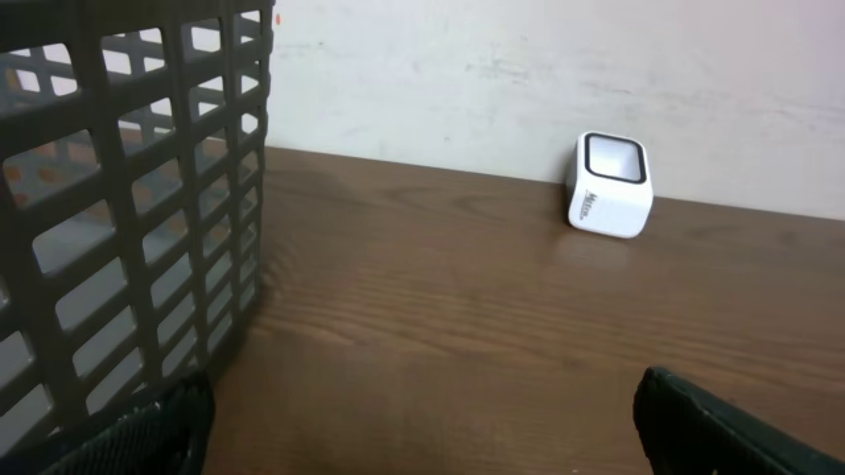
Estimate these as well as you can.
Prompt: Shift the hand to face the grey basket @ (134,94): how much over and up or down?
Response: Left by 0.090 metres, then up by 0.054 metres

